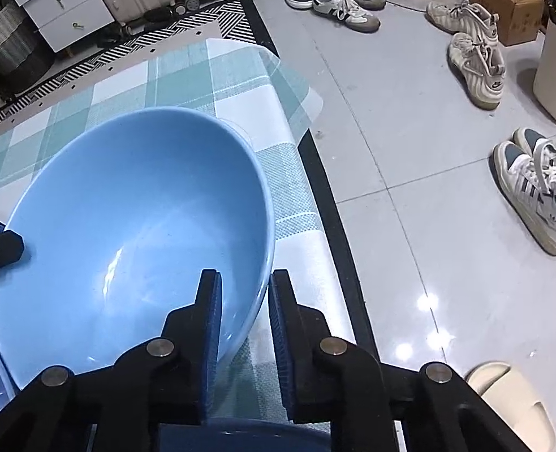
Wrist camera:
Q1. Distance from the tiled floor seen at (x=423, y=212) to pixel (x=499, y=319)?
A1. Pixel (x=499, y=319) and the tiled floor seen at (x=423, y=212) sit about 0.315 m from each other.

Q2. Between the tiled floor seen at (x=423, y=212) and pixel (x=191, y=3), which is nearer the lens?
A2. When pixel (x=191, y=3) and the tiled floor seen at (x=423, y=212) are compared by distance to the camera, the closer is the tiled floor seen at (x=423, y=212).

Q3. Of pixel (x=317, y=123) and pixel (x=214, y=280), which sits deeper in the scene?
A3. Measured from the camera, the farther of pixel (x=317, y=123) and pixel (x=214, y=280) is pixel (x=317, y=123).

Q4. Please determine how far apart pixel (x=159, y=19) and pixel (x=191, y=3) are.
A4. Pixel (x=159, y=19) and pixel (x=191, y=3) are 0.178 m apart.

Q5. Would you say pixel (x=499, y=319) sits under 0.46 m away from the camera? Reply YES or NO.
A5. NO

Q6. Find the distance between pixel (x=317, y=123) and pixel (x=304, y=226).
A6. Pixel (x=304, y=226) lies at a distance from pixel (x=317, y=123) of about 0.762 m.

